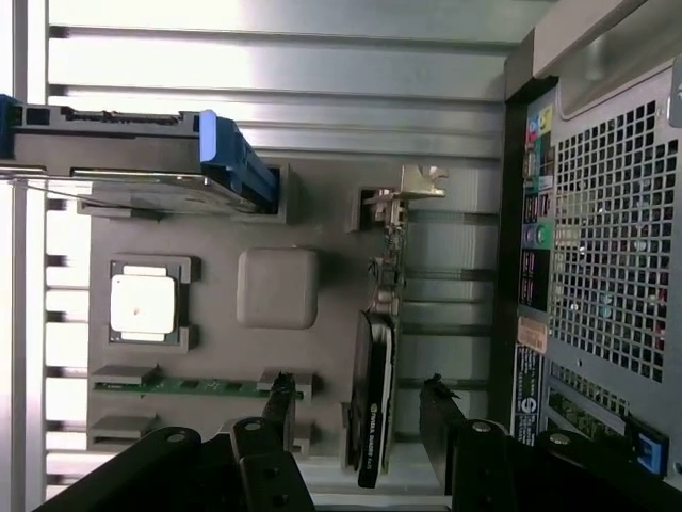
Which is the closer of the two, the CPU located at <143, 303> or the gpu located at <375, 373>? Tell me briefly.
The closer one is the gpu.
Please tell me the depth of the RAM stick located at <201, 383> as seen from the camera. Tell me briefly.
Roughly 28.4 cm.
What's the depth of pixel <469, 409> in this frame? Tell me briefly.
That's 30.0 cm.
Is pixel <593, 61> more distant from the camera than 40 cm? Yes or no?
No.
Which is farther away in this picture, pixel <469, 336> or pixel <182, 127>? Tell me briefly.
Pixel <469, 336> is more distant.
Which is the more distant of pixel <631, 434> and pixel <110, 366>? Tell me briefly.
The farther one is pixel <110, 366>.
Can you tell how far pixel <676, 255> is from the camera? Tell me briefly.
15.2 cm.
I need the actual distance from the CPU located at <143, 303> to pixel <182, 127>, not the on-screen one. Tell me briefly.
Just about 17.4 cm.
